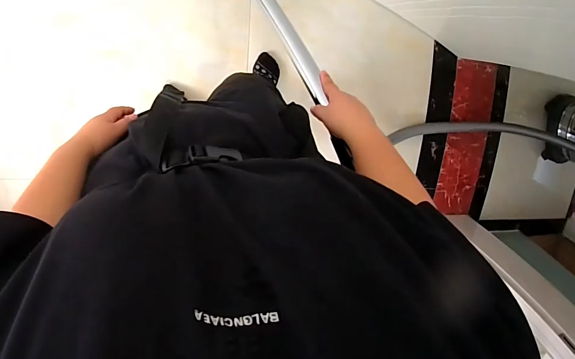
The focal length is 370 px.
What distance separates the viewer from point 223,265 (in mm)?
217

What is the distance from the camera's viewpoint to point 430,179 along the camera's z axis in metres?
1.624

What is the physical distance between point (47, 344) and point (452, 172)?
1.741 meters

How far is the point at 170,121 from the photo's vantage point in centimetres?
39.6

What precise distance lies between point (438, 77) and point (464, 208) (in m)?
0.700

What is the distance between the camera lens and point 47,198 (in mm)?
357

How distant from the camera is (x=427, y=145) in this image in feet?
5.081

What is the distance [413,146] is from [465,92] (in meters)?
0.374

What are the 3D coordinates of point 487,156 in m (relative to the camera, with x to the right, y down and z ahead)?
(1.053, -0.129, 1.690)

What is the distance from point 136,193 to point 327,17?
1.142 meters

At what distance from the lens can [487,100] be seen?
60.80 inches

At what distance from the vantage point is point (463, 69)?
1473 millimetres

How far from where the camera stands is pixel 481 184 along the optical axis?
171.2 centimetres

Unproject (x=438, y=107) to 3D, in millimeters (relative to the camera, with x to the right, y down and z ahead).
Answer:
(678, -312, 1494)

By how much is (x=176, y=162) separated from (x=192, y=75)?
3.013ft

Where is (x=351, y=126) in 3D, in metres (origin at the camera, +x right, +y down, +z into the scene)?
(0.096, -0.077, 0.529)

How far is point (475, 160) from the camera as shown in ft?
5.498
